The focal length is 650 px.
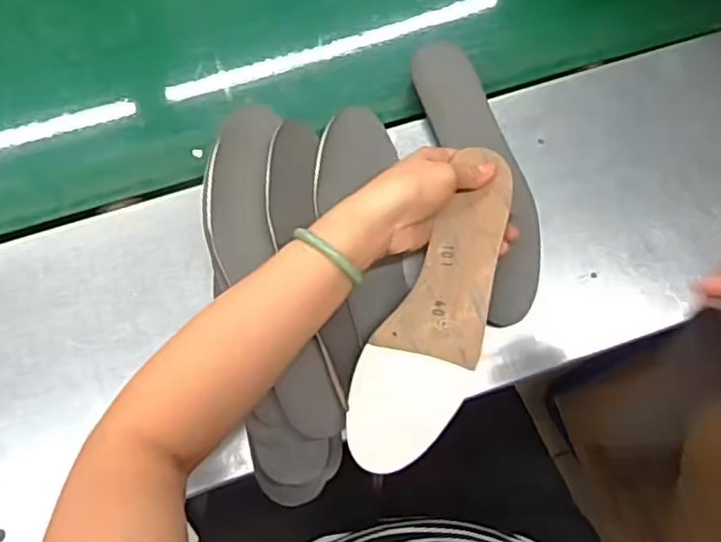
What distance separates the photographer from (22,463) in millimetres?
506

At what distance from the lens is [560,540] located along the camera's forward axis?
1.896ft

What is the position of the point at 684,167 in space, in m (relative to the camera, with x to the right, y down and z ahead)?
(0.298, -0.095, 0.599)

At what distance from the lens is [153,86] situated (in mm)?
615

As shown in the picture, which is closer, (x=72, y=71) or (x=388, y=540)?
(x=388, y=540)

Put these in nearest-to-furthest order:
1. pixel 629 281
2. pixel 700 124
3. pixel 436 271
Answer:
pixel 436 271, pixel 629 281, pixel 700 124

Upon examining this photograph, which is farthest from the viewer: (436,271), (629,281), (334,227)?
(629,281)

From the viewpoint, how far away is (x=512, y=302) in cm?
54.2

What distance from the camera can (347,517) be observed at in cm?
61.7

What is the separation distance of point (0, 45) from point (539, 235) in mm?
532

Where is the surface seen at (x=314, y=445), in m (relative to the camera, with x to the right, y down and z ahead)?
(-0.035, 0.132, 0.493)

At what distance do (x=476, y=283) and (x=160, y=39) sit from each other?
38.8 cm

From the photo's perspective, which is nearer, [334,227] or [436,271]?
[334,227]

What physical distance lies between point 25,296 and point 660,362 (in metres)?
0.517

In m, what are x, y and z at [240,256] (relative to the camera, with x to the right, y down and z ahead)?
(-0.092, -0.011, 0.498)

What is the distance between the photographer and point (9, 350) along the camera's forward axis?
20.71 inches

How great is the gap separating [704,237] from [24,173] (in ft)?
2.002

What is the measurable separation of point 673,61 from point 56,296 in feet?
1.944

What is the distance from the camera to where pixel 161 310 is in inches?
21.19

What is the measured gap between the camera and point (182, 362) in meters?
0.412

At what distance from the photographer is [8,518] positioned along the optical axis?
498mm

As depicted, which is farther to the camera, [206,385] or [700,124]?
[700,124]

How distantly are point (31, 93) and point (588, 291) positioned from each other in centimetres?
53.7
